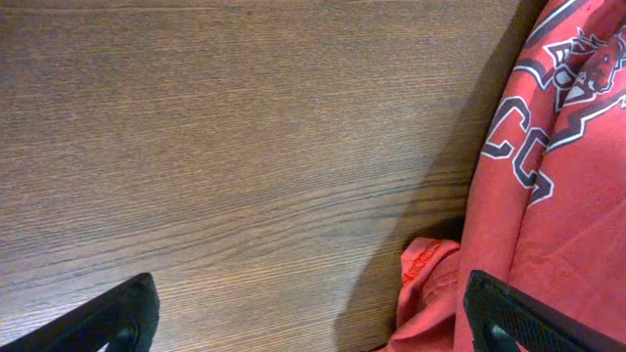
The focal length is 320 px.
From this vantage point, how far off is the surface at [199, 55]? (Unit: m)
0.204 m
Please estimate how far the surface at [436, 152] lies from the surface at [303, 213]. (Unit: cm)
11.6 cm
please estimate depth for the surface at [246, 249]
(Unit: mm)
226 mm
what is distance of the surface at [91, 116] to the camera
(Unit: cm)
19.5 cm
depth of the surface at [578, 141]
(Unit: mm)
219 mm
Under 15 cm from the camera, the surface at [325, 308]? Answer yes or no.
no
